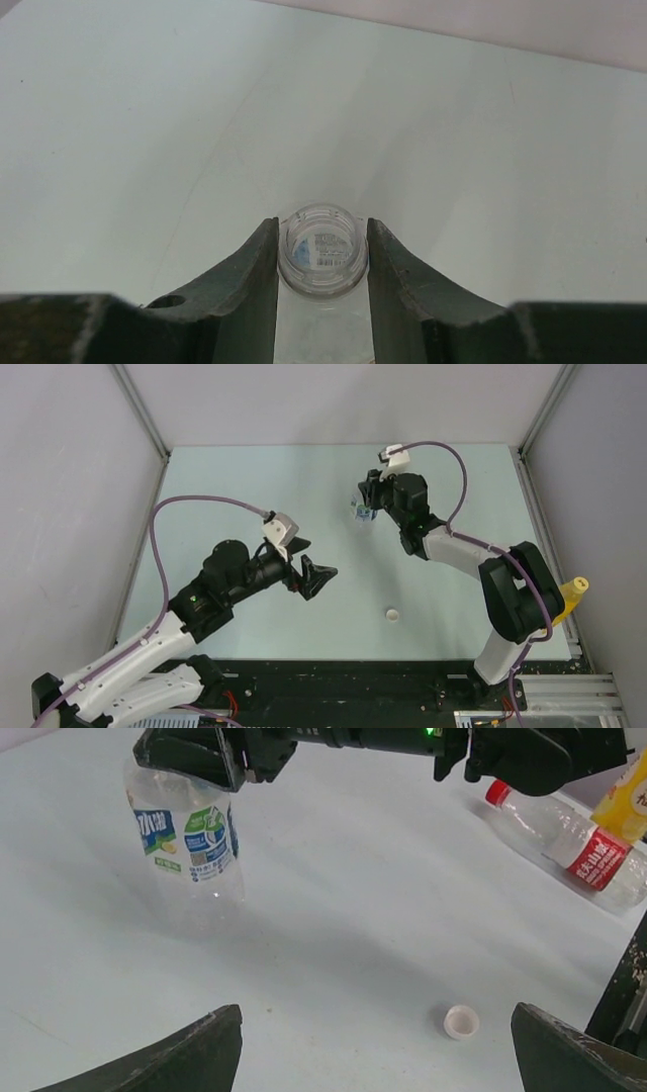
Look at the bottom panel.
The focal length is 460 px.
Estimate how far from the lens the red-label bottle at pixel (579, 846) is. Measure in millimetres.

Depth: 541 mm.

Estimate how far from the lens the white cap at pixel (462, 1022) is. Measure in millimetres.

Depth: 441 mm.

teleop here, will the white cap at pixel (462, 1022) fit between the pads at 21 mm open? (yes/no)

no

